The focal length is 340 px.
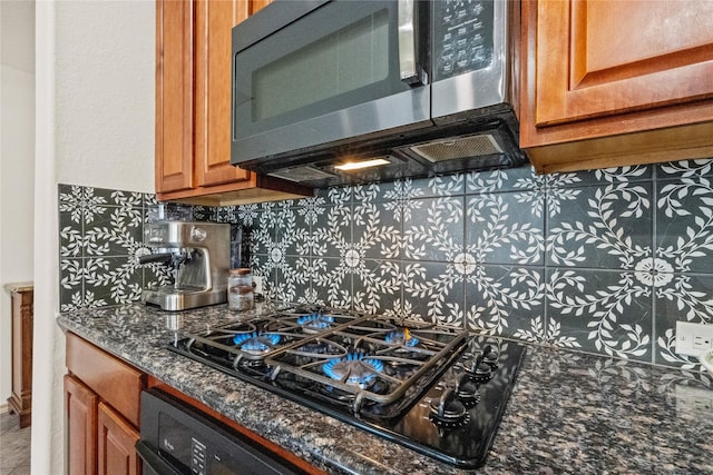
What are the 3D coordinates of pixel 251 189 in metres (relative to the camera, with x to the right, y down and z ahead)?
(-0.35, -0.16, 1.11)

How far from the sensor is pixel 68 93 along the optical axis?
1215mm

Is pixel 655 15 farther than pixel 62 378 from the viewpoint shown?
No

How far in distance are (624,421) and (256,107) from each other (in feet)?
3.25

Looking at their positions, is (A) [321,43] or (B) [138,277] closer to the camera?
(A) [321,43]

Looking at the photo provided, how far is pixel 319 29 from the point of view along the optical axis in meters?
0.76

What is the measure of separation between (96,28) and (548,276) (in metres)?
1.77

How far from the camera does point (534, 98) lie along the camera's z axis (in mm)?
566

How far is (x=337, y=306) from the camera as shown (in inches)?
47.2

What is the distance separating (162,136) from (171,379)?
1076 mm

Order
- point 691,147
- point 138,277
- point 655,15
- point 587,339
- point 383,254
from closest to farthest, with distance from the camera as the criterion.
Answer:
point 655,15 → point 691,147 → point 587,339 → point 383,254 → point 138,277

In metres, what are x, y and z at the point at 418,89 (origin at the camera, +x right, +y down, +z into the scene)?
(0.11, -0.27, 0.62)

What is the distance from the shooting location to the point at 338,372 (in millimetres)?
619

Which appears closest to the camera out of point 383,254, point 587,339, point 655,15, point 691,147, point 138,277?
point 655,15

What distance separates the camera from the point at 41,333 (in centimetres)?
119

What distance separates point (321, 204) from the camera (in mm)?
1238

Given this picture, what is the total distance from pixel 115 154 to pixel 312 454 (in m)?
1.40

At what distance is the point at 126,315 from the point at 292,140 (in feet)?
2.89

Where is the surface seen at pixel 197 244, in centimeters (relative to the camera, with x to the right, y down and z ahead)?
(-60, 3, 127)

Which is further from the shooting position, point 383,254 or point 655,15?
point 383,254

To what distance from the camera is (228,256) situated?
1392 mm

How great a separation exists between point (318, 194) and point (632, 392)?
1003mm

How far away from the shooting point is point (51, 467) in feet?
3.76
